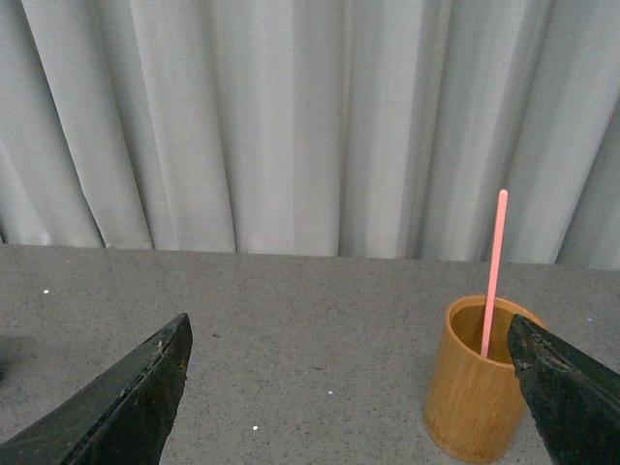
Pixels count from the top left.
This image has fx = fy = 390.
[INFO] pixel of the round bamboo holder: (x=480, y=378)
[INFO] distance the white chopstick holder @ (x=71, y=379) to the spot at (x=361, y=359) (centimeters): white chopstick holder not found
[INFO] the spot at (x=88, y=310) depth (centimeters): 52
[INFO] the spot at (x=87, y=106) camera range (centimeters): 52
